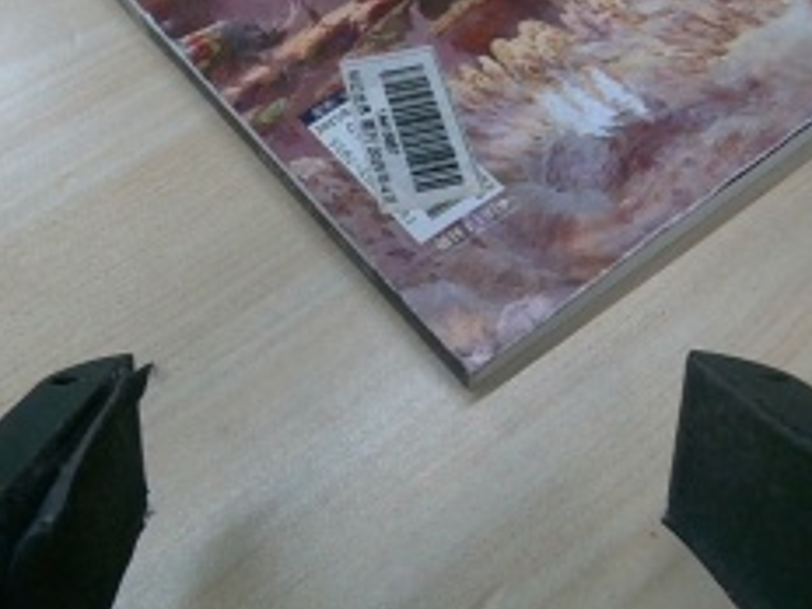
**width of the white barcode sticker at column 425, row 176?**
0.7 inches

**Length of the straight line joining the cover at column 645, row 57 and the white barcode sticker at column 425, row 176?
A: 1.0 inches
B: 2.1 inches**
B

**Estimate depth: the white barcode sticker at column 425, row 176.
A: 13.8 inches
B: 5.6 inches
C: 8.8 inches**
B

